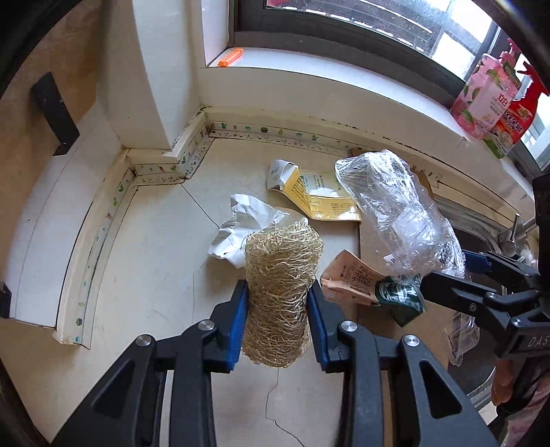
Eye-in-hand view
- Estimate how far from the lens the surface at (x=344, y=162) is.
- Around 13.4cm.
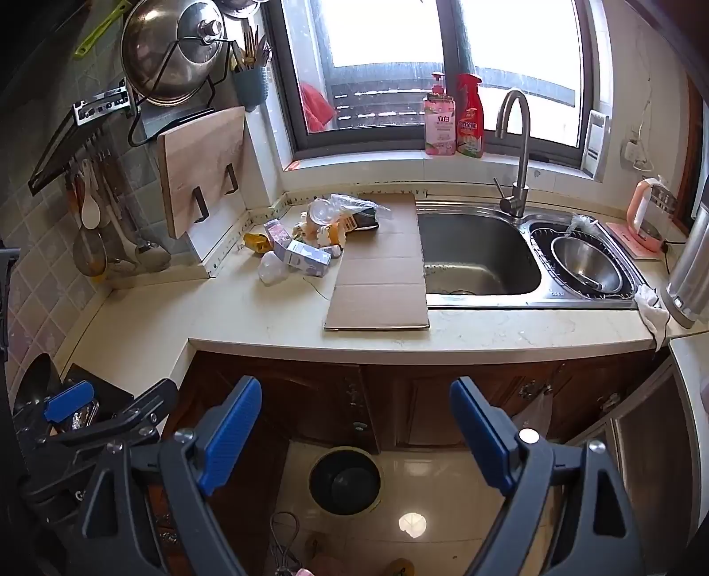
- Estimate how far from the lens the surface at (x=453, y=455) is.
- Around 87.5cm.
